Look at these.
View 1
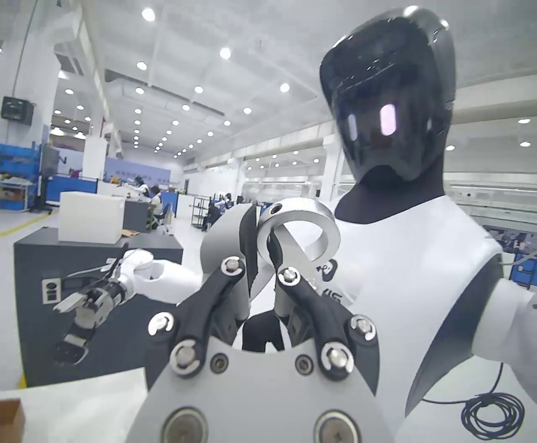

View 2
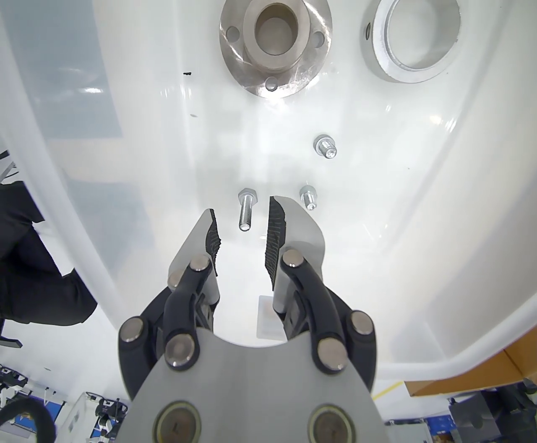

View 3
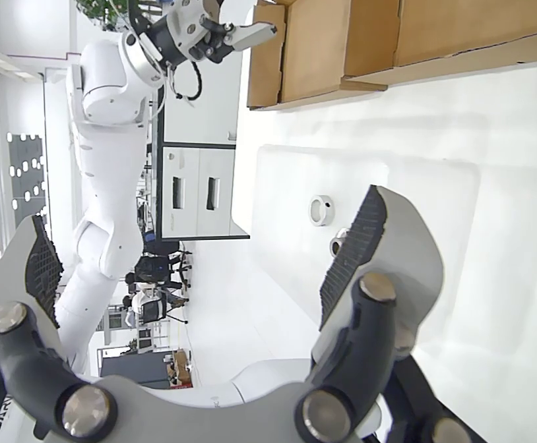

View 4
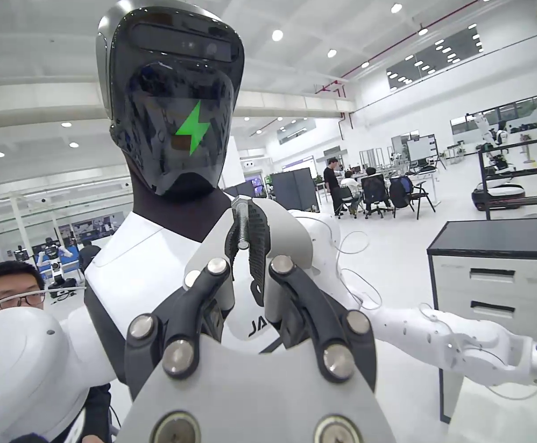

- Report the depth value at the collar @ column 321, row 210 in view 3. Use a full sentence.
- The distance between the lens and the collar @ column 321, row 210 in view 3 is 52 cm.
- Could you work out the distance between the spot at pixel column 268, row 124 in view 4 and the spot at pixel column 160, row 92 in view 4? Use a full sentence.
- The Euclidean distance from the spot at pixel column 268, row 124 in view 4 to the spot at pixel column 160, row 92 in view 4 measures 688 cm.
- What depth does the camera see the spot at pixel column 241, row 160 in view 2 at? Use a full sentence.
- The image puts the spot at pixel column 241, row 160 in view 2 at a depth of 14 cm.
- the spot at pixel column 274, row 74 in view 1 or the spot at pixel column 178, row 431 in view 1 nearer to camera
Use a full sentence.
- The nearer to the camera, of the spot at pixel column 274, row 74 in view 1 and the spot at pixel column 178, row 431 in view 1, is the spot at pixel column 178, row 431 in view 1.
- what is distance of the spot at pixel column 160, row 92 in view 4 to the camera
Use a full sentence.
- The spot at pixel column 160, row 92 in view 4 sits 20 cm from the camera.
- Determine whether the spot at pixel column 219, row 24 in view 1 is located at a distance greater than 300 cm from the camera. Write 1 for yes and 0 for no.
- 1
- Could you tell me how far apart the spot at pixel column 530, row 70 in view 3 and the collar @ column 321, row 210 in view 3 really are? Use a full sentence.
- A straight line from the spot at pixel column 530, row 70 in view 3 to the collar @ column 321, row 210 in view 3 would be 31 cm long.
